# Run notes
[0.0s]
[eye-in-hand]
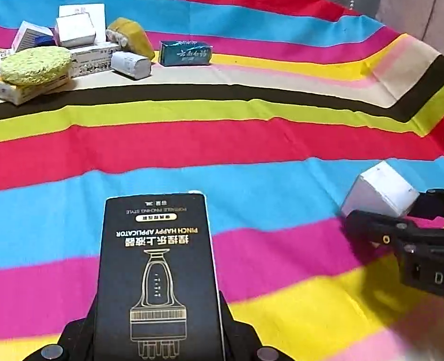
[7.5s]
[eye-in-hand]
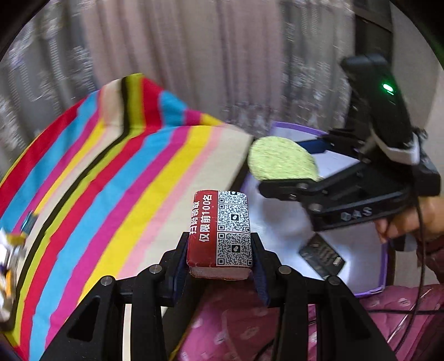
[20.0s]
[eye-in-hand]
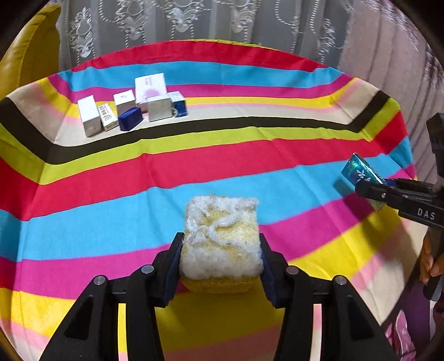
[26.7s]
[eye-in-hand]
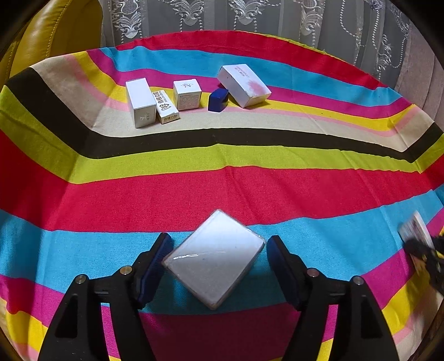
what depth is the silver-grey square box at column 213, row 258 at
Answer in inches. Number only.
3.1
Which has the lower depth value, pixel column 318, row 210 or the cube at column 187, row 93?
pixel column 318, row 210
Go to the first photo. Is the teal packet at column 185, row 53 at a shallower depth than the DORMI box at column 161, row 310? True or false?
False
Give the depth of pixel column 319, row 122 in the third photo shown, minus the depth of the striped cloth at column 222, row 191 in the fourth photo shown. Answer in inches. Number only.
7.4
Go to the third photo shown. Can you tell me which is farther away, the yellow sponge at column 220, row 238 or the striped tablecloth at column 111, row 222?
striped tablecloth
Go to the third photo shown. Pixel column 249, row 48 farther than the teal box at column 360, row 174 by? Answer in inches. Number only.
7.7
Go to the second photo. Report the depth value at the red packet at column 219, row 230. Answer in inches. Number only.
4.3
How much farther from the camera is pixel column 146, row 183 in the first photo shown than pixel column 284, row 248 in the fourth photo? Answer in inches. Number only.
3.8
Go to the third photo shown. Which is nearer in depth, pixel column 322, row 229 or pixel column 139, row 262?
pixel column 139, row 262
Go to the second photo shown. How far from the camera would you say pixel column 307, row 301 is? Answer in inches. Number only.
2.2
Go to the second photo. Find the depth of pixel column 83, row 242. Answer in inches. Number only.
8.4
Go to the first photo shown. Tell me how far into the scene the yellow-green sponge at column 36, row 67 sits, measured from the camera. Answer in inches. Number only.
9.2
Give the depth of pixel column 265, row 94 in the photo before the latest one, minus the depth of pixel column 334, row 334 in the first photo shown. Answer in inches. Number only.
10.5
